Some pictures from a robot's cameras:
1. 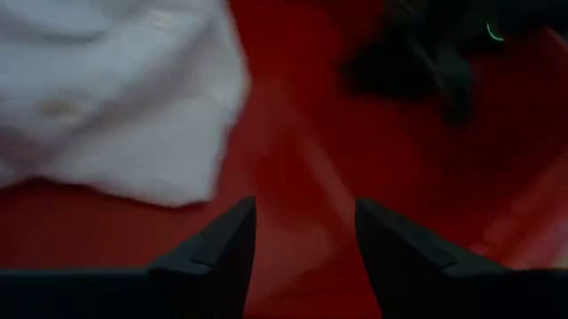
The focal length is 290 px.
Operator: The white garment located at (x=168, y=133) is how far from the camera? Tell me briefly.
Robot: It's 25.4 centimeters away.
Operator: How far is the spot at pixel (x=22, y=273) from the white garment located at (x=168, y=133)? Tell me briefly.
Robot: Estimated: 23.4 centimeters.
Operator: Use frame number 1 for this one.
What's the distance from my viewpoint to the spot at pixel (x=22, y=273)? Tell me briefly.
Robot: Somewhere near 3.5 centimeters.
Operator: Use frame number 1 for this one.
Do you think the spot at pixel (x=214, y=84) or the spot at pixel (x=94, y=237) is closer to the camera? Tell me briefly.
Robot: The spot at pixel (x=94, y=237) is closer to the camera.
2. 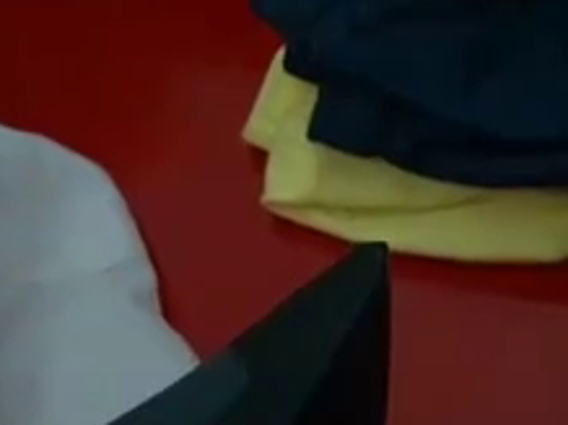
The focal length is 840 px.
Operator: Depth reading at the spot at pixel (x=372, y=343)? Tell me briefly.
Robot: I'd estimate 8.8 centimeters.
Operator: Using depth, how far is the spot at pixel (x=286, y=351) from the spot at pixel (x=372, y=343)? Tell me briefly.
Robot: ~1.4 centimeters
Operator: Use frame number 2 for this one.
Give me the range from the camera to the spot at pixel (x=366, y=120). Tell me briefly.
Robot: The spot at pixel (x=366, y=120) sits about 25.9 centimeters away.
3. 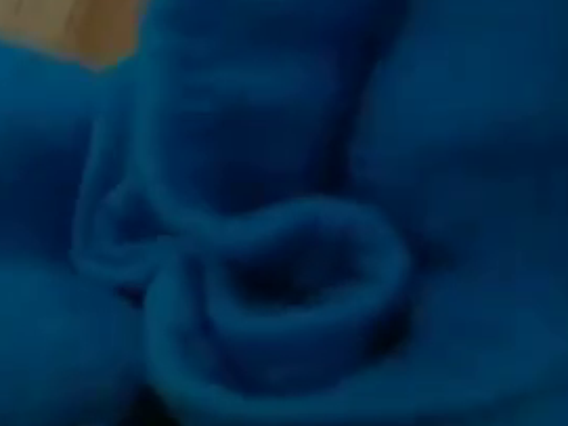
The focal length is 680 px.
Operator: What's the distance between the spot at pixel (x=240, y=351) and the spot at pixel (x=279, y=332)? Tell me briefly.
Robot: They're about 0.6 centimeters apart.
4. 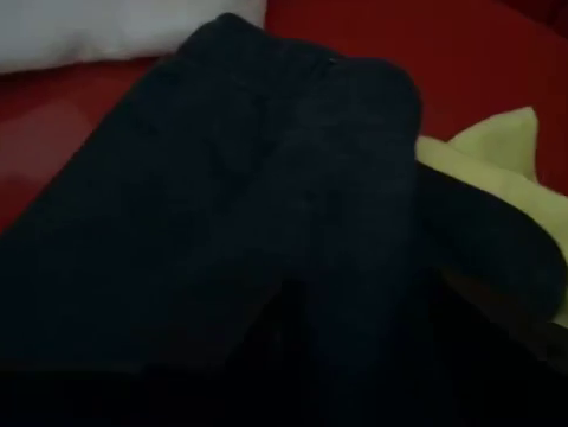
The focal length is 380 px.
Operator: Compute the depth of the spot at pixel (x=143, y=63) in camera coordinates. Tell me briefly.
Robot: Its depth is about 22.2 centimeters.
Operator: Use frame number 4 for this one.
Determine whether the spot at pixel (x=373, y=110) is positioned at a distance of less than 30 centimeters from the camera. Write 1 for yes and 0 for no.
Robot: 1
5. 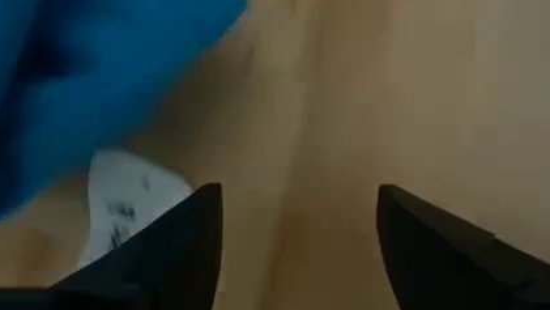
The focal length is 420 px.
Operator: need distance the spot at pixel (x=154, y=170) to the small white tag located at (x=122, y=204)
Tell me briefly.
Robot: About 1.6 centimeters, straight-line.
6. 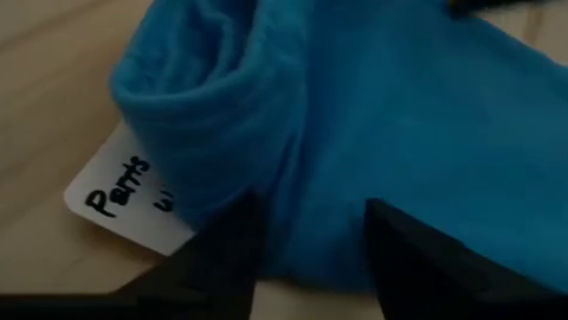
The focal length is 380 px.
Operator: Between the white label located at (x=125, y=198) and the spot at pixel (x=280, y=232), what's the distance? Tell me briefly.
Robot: I get 3.8 centimeters.
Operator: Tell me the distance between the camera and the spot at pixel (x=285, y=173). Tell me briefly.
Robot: Maybe 10.0 centimeters.
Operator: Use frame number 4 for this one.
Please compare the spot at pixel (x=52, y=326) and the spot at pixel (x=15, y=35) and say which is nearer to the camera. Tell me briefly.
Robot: That's the spot at pixel (x=52, y=326).
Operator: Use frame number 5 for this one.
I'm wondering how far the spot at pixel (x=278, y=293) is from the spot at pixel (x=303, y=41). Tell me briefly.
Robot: Estimated: 7.8 centimeters.
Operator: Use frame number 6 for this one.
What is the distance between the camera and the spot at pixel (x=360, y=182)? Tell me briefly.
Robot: It's about 11.1 centimeters away.
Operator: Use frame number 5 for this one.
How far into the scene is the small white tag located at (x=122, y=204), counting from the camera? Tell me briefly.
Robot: Looks like 13.9 centimeters.
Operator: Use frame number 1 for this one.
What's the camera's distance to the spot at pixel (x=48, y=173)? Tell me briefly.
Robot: Looks like 22.0 centimeters.
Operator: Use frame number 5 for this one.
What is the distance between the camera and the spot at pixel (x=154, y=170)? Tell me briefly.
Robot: The spot at pixel (x=154, y=170) sits about 13.8 centimeters away.
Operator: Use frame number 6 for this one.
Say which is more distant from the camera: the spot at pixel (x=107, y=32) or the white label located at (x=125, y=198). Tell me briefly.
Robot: The spot at pixel (x=107, y=32).
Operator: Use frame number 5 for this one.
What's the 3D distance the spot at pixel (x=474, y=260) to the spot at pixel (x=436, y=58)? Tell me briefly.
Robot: About 7.6 centimeters apart.
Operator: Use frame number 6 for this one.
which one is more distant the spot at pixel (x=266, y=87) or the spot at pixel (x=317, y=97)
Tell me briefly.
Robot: The spot at pixel (x=317, y=97) is the more distant one.
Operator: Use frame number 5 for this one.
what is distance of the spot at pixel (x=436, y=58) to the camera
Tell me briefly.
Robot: Its depth is about 12.6 centimeters.
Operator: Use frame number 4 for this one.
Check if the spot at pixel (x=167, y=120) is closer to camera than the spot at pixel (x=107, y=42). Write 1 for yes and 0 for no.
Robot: 1
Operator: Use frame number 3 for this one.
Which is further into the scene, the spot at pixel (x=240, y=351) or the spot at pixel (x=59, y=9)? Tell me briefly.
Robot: the spot at pixel (x=59, y=9)
